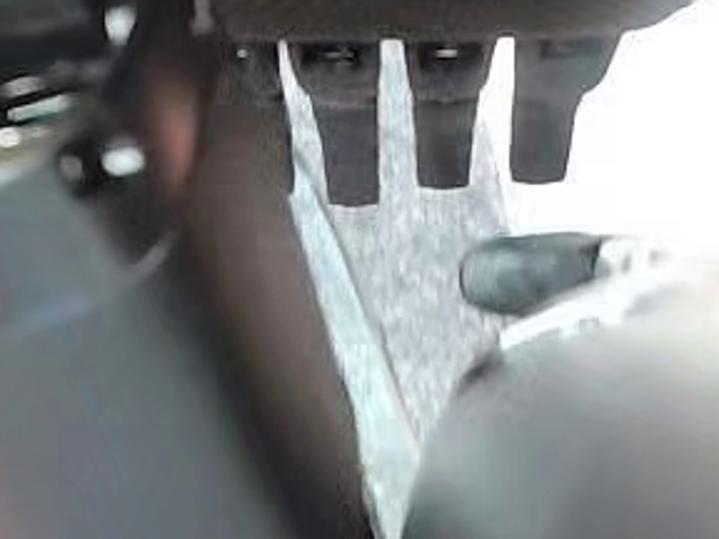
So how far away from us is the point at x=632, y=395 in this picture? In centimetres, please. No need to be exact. 11
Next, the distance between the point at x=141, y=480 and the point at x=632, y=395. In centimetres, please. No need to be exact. 8
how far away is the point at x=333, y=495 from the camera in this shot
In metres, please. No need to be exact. 0.07
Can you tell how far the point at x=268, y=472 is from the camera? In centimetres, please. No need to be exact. 6
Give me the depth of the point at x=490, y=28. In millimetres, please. 75
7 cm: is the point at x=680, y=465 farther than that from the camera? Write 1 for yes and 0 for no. 1
